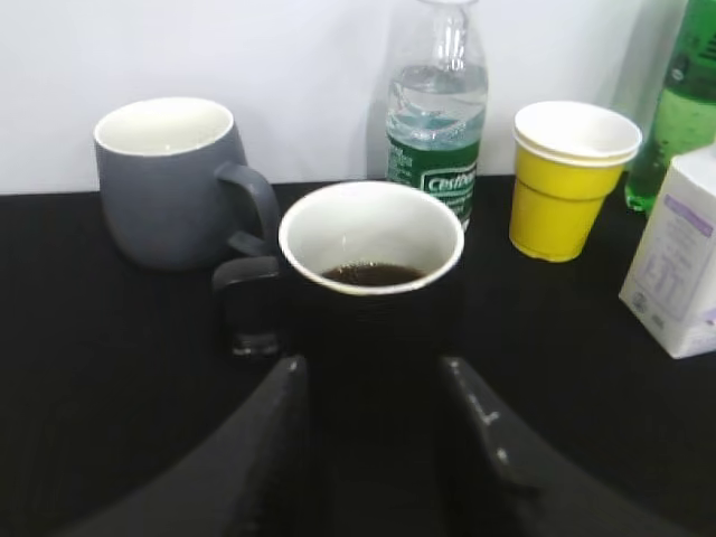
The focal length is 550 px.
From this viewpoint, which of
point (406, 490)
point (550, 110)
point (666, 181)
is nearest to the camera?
point (406, 490)

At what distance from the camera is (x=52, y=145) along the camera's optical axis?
39.9cm

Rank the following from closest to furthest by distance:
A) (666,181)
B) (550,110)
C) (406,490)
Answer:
(406,490) → (666,181) → (550,110)

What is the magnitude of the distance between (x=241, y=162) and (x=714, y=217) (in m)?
0.251

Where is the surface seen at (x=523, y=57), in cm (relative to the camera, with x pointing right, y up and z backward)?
(11.5, 13.5, -38.8)

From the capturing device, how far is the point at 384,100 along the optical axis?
0.401 meters

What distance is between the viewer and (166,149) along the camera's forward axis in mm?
361

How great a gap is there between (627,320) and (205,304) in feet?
0.780

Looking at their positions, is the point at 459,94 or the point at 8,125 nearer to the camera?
the point at 459,94

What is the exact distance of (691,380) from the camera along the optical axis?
0.906 feet

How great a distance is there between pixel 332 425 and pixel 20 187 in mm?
316

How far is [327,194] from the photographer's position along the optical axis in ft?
0.854

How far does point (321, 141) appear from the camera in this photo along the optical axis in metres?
0.417

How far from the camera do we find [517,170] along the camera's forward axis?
0.336 meters

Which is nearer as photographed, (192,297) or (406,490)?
(406,490)

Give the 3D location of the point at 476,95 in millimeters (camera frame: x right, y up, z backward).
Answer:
(67, 87, -312)

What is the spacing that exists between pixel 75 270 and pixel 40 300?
0.094 ft

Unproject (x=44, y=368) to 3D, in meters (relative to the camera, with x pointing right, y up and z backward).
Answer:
(-0.158, -0.060, -0.279)

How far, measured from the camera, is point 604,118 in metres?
0.341

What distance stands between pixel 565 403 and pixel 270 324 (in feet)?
0.477

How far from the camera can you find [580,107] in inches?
13.73

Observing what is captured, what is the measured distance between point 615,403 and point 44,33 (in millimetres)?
398

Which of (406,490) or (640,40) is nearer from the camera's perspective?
(406,490)
